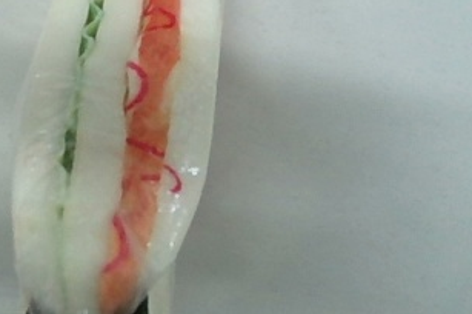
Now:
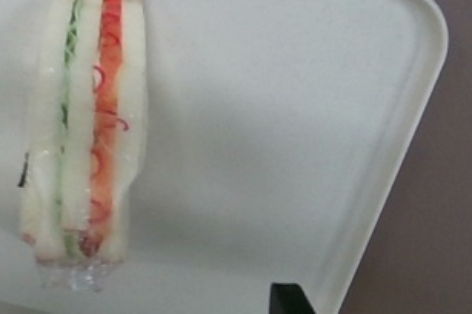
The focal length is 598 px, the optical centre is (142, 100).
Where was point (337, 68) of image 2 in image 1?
out of view
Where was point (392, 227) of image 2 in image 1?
out of view
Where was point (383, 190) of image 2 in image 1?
out of view
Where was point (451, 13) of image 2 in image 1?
out of view
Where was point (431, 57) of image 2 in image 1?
out of view
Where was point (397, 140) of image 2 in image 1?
out of view
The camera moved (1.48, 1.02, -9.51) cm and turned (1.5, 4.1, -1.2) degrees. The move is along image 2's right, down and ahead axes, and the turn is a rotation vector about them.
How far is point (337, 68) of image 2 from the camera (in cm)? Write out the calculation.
Same point in image 1: out of view, so can't triangulate
Estimated depth ≈ 34.2 cm
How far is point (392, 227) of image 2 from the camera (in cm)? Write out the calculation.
Same point in image 1: out of view, so can't triangulate
Estimated depth ≈ 36.9 cm
